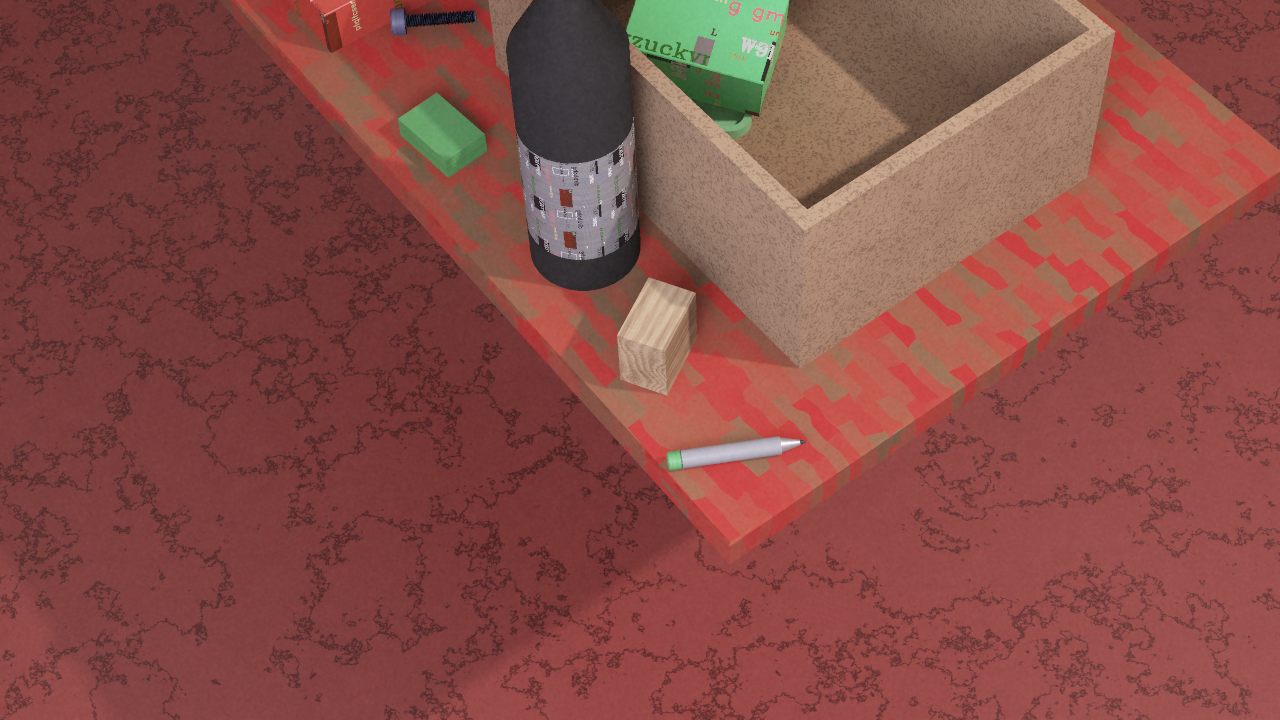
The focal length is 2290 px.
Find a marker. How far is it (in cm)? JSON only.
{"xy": [730, 452], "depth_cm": 168.6}
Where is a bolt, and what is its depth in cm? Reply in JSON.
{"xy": [426, 19], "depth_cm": 194.5}
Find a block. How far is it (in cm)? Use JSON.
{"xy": [442, 135], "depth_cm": 186.1}
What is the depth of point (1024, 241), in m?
1.805
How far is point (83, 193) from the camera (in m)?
2.694
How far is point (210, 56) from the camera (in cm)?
281.3
